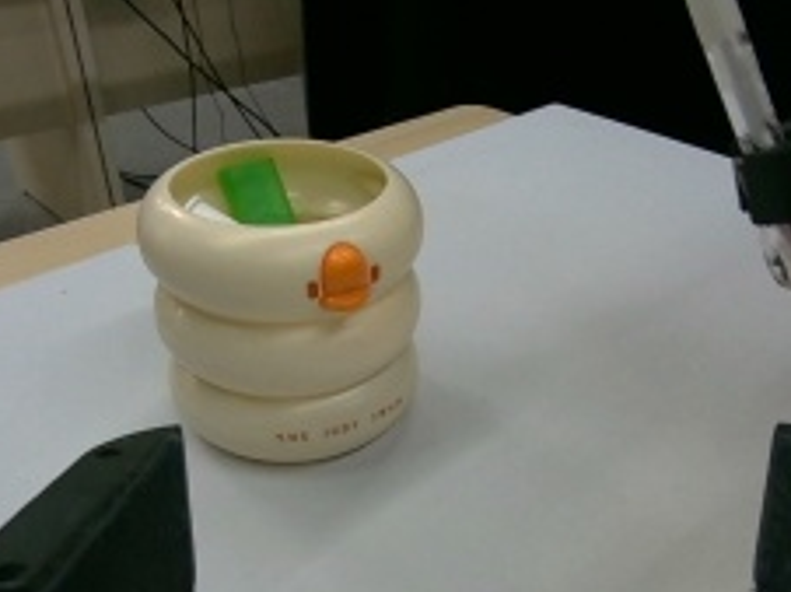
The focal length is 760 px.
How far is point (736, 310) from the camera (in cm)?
39.9
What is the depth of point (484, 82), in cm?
118.1
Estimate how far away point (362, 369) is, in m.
0.274
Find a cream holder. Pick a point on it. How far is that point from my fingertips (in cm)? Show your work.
Where the fingertips would meet: at (485, 457), depth ≈ 11.2 cm
Cream holder: at (285, 299), depth ≈ 24.3 cm
Ahead = object depth − fingertip depth = 24.3 − 11.2 = 13.1 cm
Right of the fingertips ≈ -5.2 cm
Down from the fingertips ≈ -4.3 cm
Total distance = √(ahead² + right² + down²) = √(13.1² + (-5.2)² + (-4.3)²) = 14.7 cm
